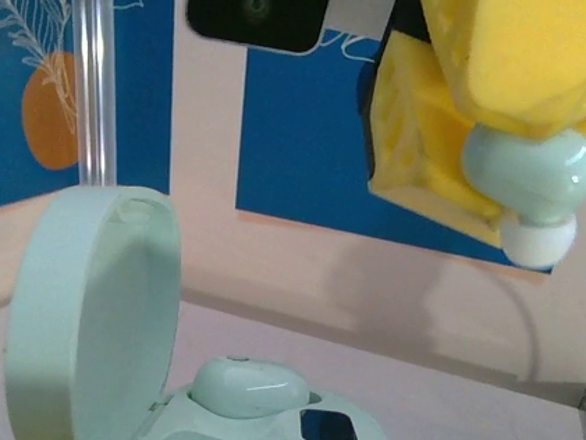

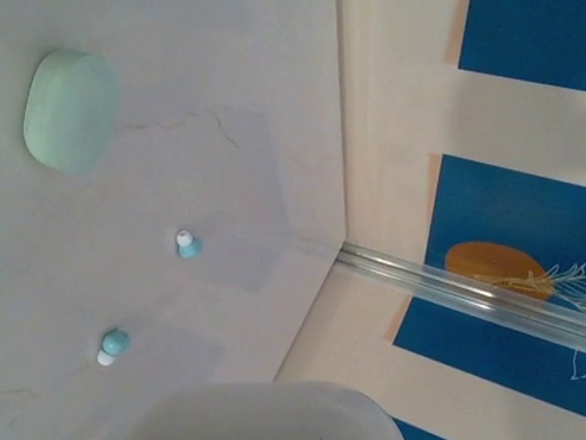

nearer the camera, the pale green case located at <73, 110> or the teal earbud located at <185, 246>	the pale green case
